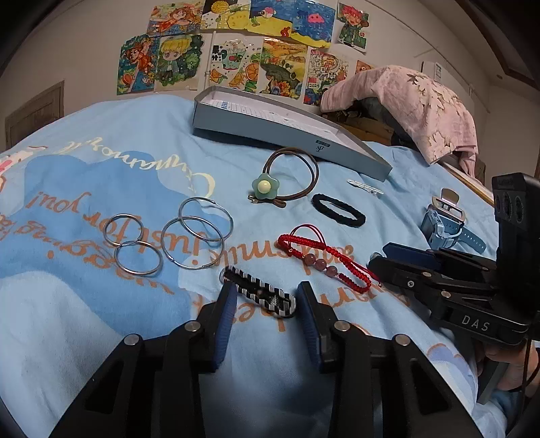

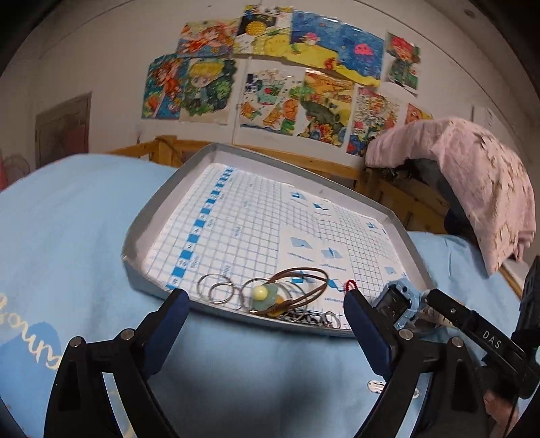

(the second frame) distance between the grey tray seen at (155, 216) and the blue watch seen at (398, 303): 23.7 cm
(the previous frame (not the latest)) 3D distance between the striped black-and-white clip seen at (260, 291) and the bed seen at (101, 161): 17.6 cm
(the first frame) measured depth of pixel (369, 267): 13.7 cm
